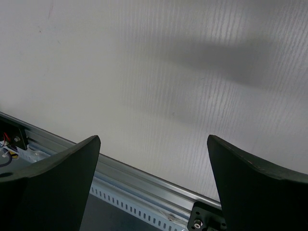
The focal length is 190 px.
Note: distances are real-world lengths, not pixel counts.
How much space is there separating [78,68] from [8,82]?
0.212m

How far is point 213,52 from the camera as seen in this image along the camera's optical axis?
0.195 metres

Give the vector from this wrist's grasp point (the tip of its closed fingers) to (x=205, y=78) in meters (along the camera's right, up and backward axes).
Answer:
(0.059, 0.061, -0.061)

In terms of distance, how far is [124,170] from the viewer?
339 mm

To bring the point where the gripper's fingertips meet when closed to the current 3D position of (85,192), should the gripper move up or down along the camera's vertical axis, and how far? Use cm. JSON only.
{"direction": "down", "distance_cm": 3.0}

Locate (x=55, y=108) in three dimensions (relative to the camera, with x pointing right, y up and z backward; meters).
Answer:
(-0.189, 0.017, -0.354)

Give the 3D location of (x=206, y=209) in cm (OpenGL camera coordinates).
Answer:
(8.0, -14.2, -29.0)

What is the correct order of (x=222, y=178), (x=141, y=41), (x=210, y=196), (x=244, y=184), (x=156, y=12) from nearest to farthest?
1. (x=244, y=184)
2. (x=222, y=178)
3. (x=156, y=12)
4. (x=141, y=41)
5. (x=210, y=196)

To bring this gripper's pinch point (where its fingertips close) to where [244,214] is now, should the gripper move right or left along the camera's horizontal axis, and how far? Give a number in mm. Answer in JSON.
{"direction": "right", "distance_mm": 45}

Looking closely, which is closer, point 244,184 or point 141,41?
point 244,184

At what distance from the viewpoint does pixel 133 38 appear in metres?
0.227

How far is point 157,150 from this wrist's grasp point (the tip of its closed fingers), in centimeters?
14.0

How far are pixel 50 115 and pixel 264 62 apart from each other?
0.368 metres

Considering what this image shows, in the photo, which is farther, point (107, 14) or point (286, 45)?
point (107, 14)

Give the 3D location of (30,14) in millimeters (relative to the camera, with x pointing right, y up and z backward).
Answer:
(-187, 157, -282)

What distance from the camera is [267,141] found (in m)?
0.210

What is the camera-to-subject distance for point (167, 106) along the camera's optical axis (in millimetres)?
246

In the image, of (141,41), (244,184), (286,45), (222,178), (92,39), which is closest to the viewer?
(244,184)

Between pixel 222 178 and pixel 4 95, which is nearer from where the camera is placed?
pixel 222 178

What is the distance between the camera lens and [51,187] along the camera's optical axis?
0.270 feet

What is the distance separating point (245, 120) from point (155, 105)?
11.2 cm

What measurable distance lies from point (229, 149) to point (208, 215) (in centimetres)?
23.1

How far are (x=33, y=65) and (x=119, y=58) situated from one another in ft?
0.616

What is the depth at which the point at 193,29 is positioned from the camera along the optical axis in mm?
194

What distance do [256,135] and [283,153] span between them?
0.036 metres

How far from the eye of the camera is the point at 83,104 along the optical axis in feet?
1.030

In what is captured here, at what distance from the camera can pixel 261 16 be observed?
0.546 ft
